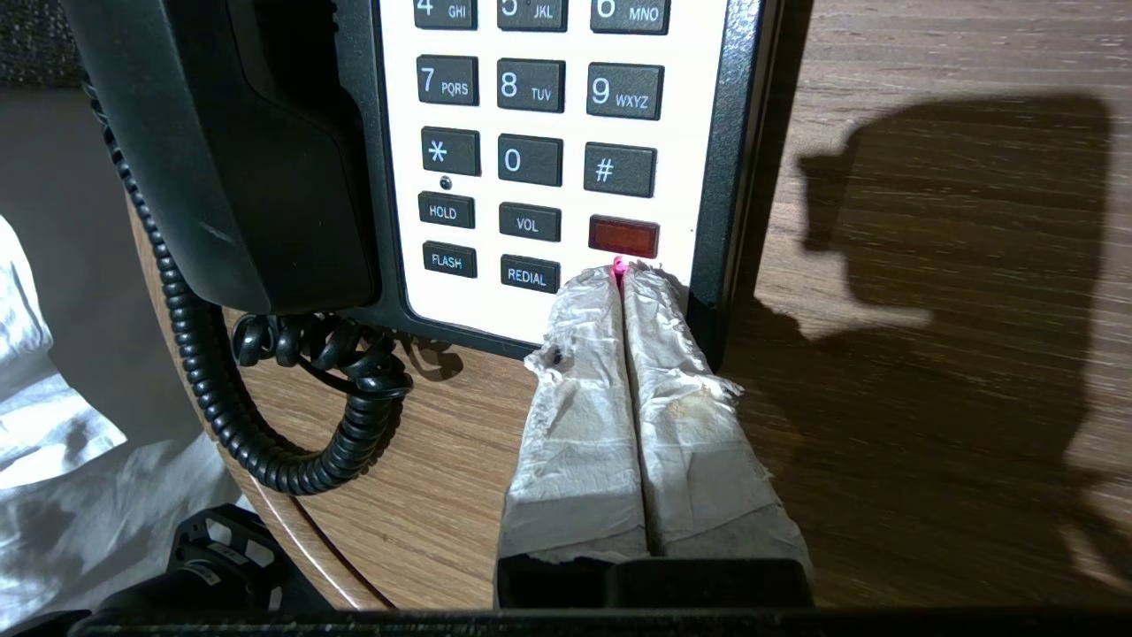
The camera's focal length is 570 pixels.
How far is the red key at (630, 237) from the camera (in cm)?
12.2
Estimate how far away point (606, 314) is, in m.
0.11
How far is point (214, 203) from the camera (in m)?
0.12
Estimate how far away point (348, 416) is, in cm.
20.1
